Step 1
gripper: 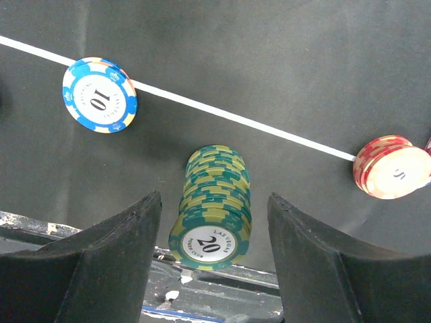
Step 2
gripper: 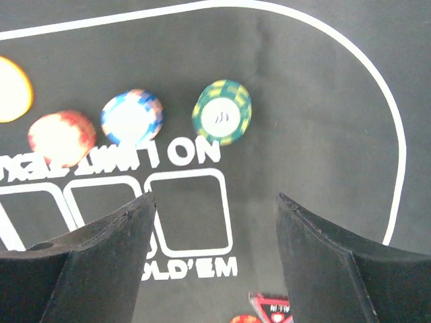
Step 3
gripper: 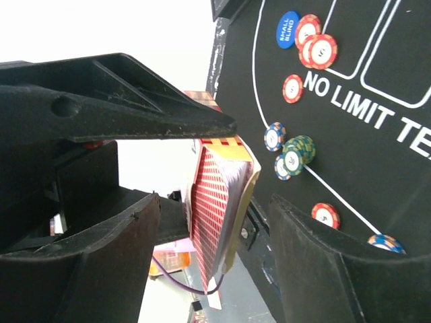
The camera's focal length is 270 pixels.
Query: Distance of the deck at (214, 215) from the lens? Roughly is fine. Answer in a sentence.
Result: The camera is 12 centimeters from the deck at (214, 215).
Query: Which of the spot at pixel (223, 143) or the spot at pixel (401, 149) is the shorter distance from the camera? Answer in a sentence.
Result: The spot at pixel (223, 143) is nearer.
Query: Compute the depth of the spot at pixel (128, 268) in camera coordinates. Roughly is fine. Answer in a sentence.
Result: The spot at pixel (128, 268) sits about 10 centimeters away.
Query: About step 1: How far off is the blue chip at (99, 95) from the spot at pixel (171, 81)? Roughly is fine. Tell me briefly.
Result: Roughly 4 centimeters.
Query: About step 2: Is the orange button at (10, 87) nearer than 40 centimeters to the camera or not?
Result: yep
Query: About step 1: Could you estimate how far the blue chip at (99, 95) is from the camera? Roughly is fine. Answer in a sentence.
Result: The blue chip at (99, 95) sits about 14 centimeters away.
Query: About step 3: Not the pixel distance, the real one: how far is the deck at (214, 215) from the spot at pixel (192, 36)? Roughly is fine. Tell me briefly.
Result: About 61 centimeters, straight-line.
